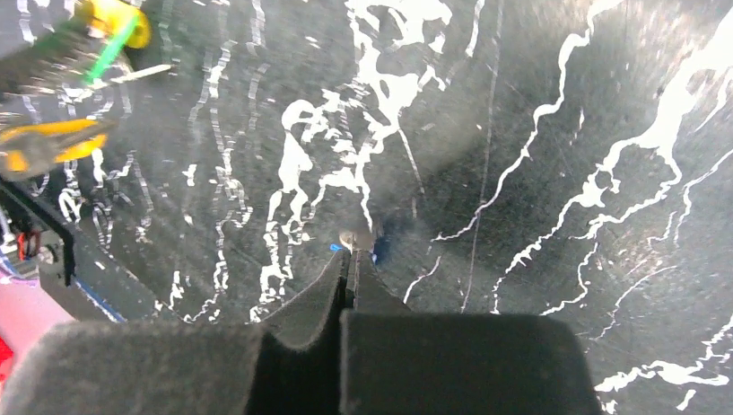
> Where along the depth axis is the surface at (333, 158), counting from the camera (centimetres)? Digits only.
19.5
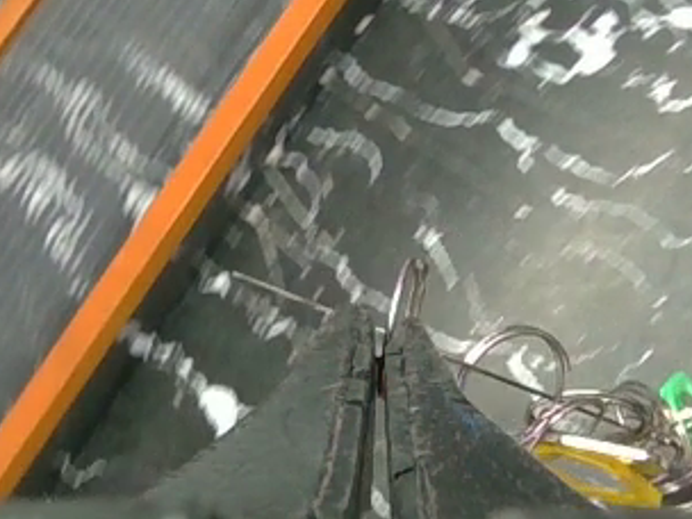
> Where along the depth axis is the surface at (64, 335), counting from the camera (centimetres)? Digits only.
39.1
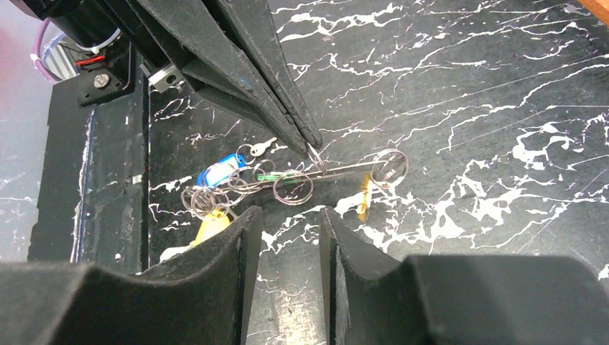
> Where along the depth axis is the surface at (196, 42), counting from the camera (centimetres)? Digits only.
12.4
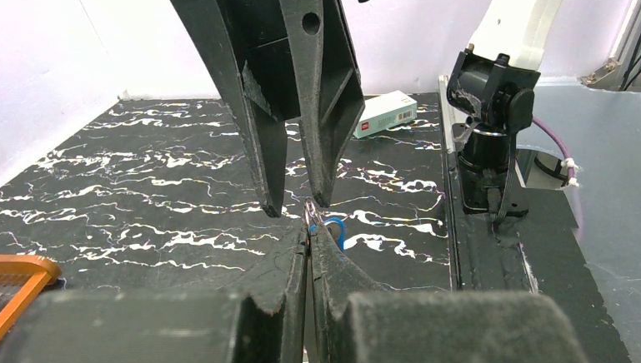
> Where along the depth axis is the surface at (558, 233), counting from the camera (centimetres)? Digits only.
38.3
